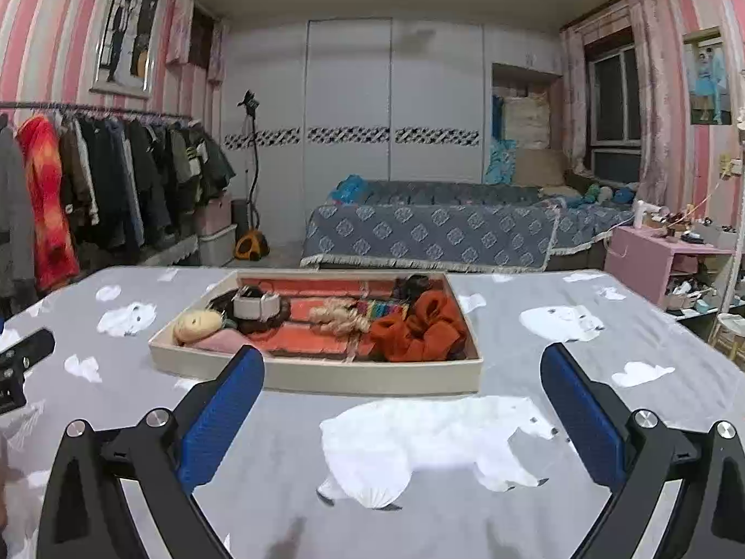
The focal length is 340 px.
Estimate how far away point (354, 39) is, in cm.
308.3
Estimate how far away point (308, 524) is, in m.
0.14
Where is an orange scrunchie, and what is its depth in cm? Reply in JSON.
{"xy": [433, 328], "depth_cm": 31.7}
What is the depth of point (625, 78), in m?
2.34
